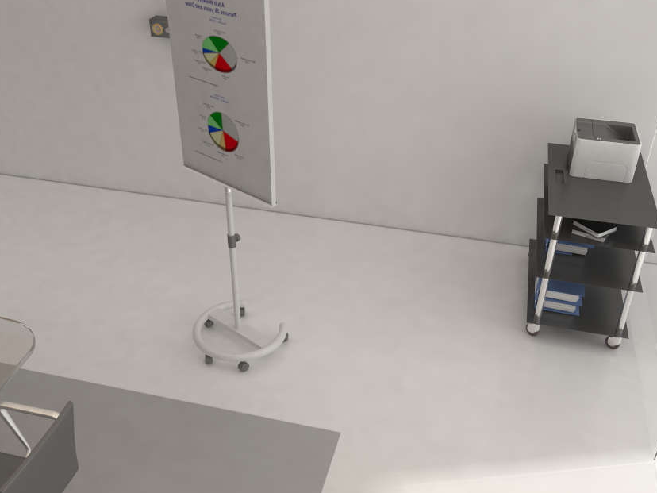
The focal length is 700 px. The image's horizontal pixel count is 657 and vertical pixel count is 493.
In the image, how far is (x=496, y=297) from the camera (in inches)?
179

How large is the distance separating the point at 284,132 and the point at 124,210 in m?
1.42

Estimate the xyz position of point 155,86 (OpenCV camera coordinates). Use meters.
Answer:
(-1.27, -1.18, 5.18)

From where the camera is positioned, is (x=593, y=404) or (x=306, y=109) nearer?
(x=593, y=404)

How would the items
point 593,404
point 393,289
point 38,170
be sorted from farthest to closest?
point 38,170
point 393,289
point 593,404

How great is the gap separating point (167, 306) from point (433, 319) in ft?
5.47

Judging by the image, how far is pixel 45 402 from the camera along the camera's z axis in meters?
3.69

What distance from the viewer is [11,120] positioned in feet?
18.6

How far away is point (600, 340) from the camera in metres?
4.18

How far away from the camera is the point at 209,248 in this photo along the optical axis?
16.5ft

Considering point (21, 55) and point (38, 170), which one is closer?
point (21, 55)

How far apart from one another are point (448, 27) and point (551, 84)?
0.75 meters

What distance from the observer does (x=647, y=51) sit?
4222 millimetres

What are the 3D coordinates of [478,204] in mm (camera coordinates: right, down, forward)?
(1065, -299, 5012)

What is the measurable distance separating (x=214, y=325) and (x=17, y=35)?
2796 millimetres

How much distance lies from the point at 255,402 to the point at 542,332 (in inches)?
70.3

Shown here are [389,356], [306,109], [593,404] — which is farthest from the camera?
[306,109]

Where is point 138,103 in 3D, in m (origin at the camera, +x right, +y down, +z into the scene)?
(-1.43, -1.07, 5.30)

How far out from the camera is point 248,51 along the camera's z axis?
3.08m

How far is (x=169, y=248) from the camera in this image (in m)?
5.01

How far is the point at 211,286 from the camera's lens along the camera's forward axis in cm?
462

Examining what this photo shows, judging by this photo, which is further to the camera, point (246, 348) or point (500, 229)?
point (500, 229)

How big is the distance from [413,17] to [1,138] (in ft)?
11.6
